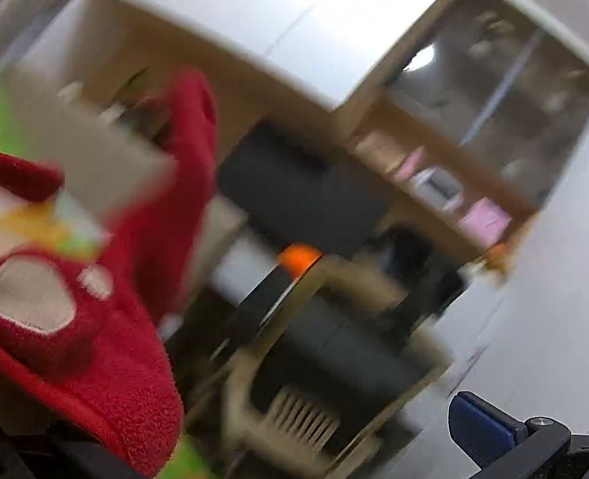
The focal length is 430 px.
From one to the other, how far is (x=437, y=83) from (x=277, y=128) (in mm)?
795

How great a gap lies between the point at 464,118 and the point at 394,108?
0.342m

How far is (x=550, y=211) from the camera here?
1.588 m

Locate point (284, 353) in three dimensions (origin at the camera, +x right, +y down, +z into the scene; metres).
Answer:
(-0.025, 0.283, 1.044)

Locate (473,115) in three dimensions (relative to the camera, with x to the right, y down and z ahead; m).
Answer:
(0.831, -0.608, 1.844)

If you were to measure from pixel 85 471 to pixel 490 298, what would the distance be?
168.2 centimetres

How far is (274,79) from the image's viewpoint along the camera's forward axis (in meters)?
1.630

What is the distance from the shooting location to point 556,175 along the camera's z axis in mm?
1758

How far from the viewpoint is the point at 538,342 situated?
3.373 feet

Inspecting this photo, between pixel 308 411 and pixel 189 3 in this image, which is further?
pixel 189 3

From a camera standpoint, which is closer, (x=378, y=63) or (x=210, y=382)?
(x=210, y=382)

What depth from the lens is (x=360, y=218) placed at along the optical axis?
1818 mm

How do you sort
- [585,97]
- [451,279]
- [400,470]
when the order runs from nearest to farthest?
[451,279], [400,470], [585,97]

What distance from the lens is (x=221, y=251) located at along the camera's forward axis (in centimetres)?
143.3

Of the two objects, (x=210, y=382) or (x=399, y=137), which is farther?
(x=399, y=137)

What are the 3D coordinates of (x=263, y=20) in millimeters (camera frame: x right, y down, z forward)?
(-130, -897, 1583)

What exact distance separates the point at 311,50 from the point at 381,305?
1.069 metres

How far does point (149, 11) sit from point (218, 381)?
65.70 inches

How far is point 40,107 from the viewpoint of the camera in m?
1.496

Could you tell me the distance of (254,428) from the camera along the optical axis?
97.2cm

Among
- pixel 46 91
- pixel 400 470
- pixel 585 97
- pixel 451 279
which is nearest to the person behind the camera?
pixel 451 279

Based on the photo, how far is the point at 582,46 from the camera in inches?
70.99

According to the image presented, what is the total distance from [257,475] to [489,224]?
55.38 inches
